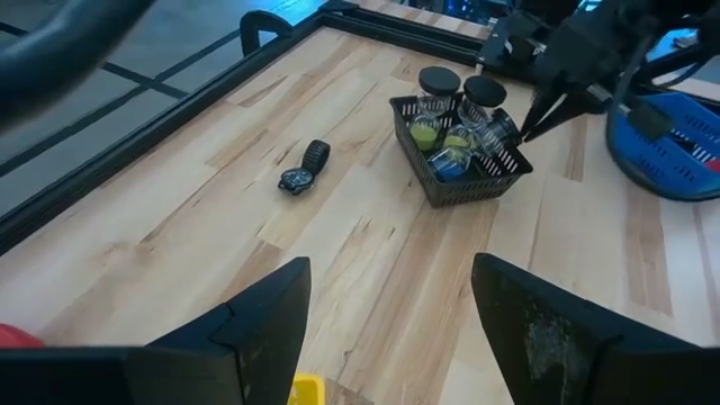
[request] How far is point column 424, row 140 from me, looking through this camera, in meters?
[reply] about 0.438 m
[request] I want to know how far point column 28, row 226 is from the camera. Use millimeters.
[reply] about 347 mm
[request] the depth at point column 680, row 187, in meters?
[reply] about 0.430 m
